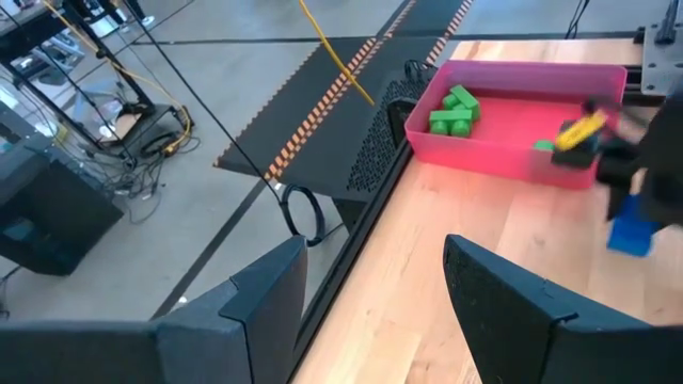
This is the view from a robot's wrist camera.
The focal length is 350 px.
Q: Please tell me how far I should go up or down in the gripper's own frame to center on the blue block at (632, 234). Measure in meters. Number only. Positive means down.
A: 0.09
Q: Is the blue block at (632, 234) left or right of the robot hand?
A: right
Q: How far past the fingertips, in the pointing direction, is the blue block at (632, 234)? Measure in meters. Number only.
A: 0.20
